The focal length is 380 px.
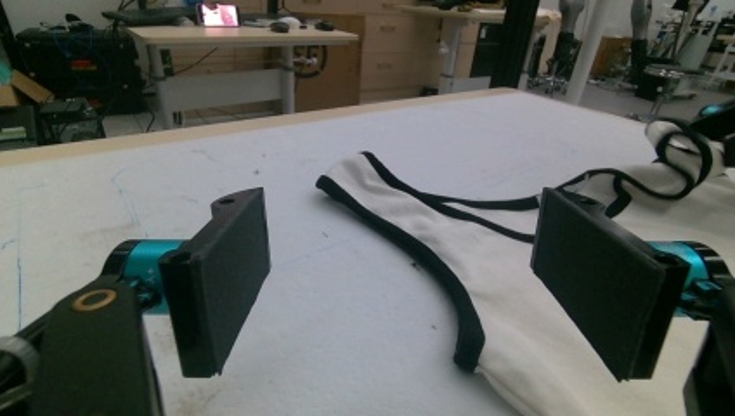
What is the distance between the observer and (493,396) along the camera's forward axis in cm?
14.5

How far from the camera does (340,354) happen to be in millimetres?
156

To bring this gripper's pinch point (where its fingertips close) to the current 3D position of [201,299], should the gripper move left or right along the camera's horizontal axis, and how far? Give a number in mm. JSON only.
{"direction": "left", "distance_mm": 40}

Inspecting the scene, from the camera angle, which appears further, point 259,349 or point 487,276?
point 487,276

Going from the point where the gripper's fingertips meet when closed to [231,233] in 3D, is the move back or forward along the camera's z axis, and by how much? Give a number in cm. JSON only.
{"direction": "back", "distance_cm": 3.1}

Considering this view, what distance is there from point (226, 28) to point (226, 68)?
67.3cm

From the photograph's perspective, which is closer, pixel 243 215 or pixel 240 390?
pixel 243 215

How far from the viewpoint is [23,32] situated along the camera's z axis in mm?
1962

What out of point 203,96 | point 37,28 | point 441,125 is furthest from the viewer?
point 37,28

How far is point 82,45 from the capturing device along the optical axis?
2069mm

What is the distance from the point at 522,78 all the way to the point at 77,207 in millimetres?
2414

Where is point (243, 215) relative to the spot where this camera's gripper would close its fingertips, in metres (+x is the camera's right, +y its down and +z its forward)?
(-0.039, -0.006, -0.024)

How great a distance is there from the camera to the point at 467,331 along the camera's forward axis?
16.2 cm

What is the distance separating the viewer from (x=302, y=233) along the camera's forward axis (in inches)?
9.09

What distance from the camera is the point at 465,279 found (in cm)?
20.3

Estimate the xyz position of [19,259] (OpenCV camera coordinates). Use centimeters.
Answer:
(-17.7, 2.6, 19.0)

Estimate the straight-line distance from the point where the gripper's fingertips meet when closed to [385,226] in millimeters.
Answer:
123

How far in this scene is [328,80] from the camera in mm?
2342

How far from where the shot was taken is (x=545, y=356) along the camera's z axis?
16.3 centimetres

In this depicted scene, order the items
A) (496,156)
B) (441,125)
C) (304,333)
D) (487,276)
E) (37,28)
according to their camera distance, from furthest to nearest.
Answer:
1. (37,28)
2. (441,125)
3. (496,156)
4. (487,276)
5. (304,333)

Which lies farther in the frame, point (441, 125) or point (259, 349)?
point (441, 125)

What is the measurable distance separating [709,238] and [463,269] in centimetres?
19.1

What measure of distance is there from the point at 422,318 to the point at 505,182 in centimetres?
18.2

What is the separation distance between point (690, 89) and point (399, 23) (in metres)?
2.911

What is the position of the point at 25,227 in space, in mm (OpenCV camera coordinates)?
(-195, 11, 213)

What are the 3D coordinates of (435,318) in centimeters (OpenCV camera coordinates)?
(3.2, 5.2, 17.8)

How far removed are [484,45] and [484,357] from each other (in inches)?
122.38
